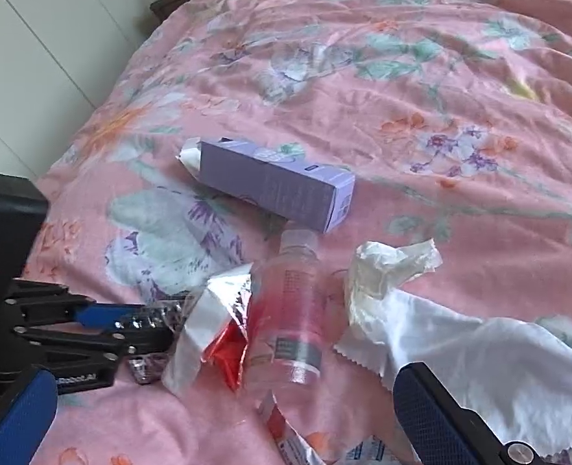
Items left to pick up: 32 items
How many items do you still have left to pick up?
32 items
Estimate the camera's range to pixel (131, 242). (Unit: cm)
around 31.6 cm
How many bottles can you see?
Just one
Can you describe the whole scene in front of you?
Several small items lie on a pink floral fabric, including a purple box, a bottle that looks pink, shiny wrappers and some crumpled white material. A black gripper reaches in from the left, close to the silvery wrappers. Part of a pale panelled surface shows at the top left.
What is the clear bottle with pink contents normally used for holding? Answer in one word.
Liquid
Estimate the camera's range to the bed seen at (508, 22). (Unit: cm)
around 40.7 cm
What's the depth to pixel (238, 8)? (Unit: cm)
around 78.9 cm
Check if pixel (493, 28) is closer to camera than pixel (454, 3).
yes
